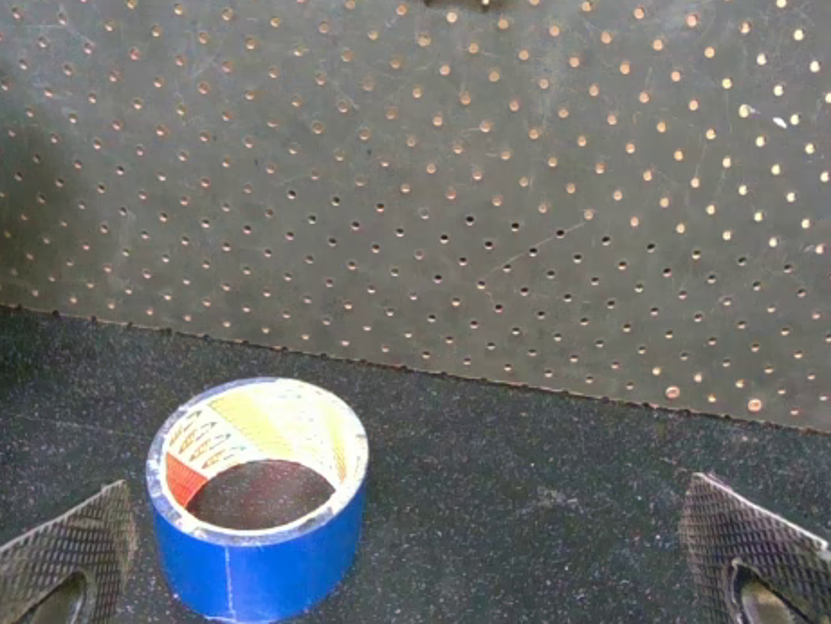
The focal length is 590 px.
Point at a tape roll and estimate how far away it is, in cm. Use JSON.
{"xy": [251, 576], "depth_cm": 21.1}
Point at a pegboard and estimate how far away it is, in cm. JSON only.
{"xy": [611, 188], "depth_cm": 31.9}
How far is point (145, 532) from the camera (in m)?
0.259
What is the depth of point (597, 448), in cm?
33.5
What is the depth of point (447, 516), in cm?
28.3
